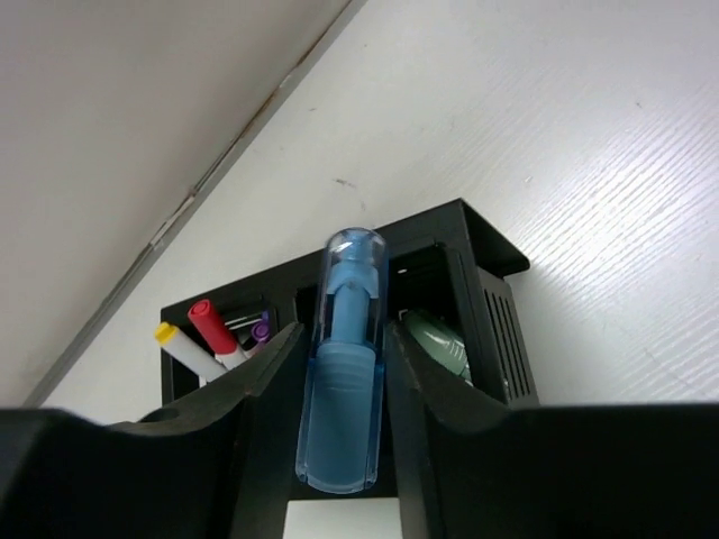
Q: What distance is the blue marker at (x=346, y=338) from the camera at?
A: The range from the camera to the blue marker at (x=346, y=338) is 135 millimeters.
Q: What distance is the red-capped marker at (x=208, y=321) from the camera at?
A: The range from the camera to the red-capped marker at (x=208, y=321) is 220 millimeters.
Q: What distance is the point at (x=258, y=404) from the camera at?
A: The range from the camera to the point at (x=258, y=404) is 83 millimeters.
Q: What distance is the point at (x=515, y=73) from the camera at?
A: The range from the camera to the point at (x=515, y=73) is 307 millimeters.
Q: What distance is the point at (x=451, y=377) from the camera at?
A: The range from the camera to the point at (x=451, y=377) is 94 millimeters.
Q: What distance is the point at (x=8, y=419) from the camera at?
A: The range from the camera to the point at (x=8, y=419) is 33 millimeters.
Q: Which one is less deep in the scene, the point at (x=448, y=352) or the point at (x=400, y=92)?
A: Of the point at (x=400, y=92) and the point at (x=448, y=352), the one nearer the lens is the point at (x=448, y=352).
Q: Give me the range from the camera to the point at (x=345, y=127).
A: The distance from the camera to the point at (x=345, y=127) is 380 millimeters.
